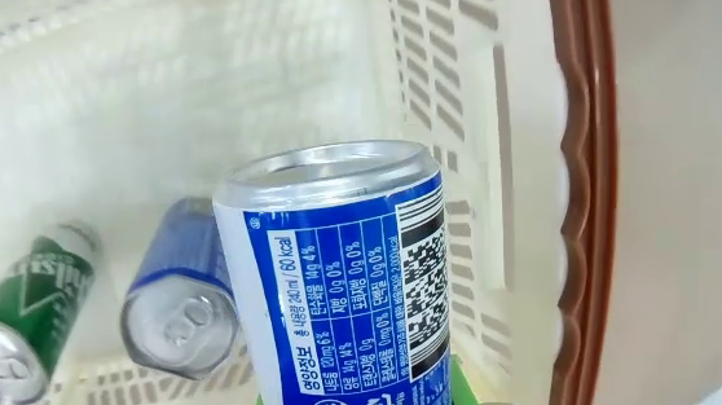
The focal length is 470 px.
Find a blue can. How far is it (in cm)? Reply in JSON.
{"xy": [352, 365], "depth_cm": 9.2}
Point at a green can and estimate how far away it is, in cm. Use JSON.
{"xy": [25, 313], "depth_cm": 17.8}
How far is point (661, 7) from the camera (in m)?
0.321
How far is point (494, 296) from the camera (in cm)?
20.0
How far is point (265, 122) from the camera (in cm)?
28.2
